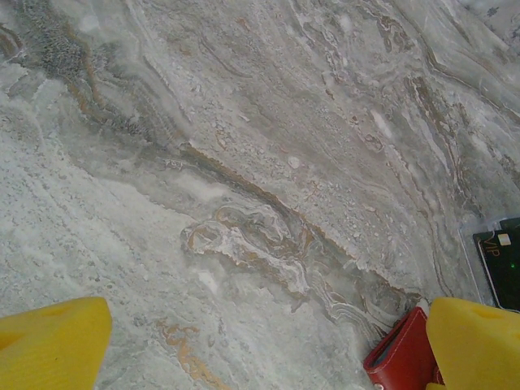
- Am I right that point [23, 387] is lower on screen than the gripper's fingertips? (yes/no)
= Yes.
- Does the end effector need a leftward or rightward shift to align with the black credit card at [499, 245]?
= right
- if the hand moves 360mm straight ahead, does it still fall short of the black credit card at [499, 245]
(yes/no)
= No.
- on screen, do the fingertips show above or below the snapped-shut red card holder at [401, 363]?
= Above.
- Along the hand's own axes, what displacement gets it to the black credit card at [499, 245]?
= 233mm right, then 110mm down, then 198mm forward.
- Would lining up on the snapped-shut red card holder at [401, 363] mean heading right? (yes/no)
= Yes.
